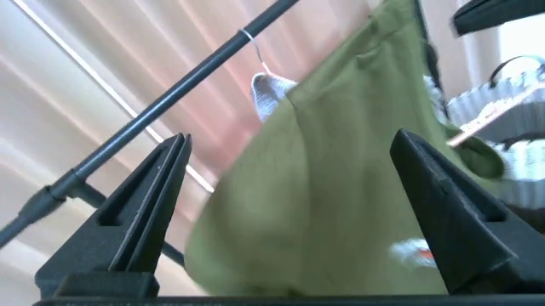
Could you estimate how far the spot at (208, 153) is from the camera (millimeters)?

731

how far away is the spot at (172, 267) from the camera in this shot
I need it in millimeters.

815

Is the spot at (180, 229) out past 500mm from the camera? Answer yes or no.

Yes

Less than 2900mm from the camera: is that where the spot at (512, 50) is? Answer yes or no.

Yes

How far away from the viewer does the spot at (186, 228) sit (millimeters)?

796

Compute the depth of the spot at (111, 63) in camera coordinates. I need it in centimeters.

57.9

